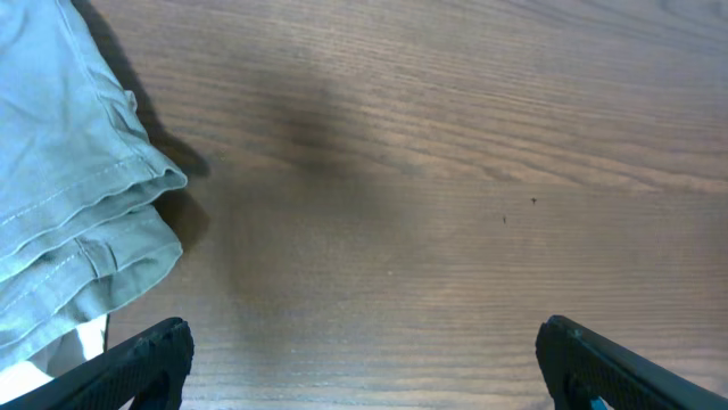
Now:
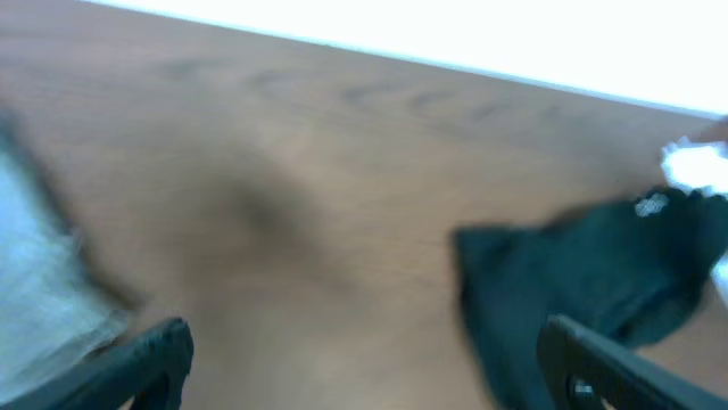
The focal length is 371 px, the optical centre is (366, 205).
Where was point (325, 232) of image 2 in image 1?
[390, 112]
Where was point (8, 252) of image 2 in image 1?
[73, 94]
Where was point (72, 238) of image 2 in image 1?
[132, 94]
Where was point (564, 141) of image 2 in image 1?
[678, 33]
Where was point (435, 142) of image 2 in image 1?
[519, 23]
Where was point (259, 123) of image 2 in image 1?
out of view
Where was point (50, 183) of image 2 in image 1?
[107, 37]
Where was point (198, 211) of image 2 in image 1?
[257, 77]
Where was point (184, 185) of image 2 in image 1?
[242, 48]
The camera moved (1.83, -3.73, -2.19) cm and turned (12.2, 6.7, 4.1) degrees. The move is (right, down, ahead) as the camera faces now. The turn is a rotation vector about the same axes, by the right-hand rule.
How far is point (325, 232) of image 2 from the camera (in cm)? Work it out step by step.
Match in image 1: (390, 112)
Lens distortion: small
Without the rotation = (390, 112) rotated by (-12.2, -6.7, -4.1) degrees = (343, 193)
Disparity in y = 193 - 232 = -39 px
Pixels from centre = 193 - 205 = -12 px
Depth = (focal length * move down - pixels from centre * move ahead) / disparity = (371 * (-3.73) - (-12) * (-2.19)) / (-39) = (-1383.83 - 26.28) / (-39) = -1410.11 / (-39) = 36.2 cm
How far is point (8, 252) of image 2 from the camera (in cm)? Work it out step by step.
Match in image 1: (73, 94)
Lens distortion: small
Without the rotation = (73, 94) rotated by (-12.2, -6.7, -4.1) degrees = (3, 193)
Disparity in y = 193 - 252 = -59 px
Pixels from centre = 193 - 205 = -12 px
Depth = (focal length * move down - pixels from centre * move ahead) / disparity = (371 * (-3.73) - (-12) * (-2.19)) / (-59) = (-1383.83 - 26.28) / (-59) = -1410.11 / (-59) = 23.9 cm
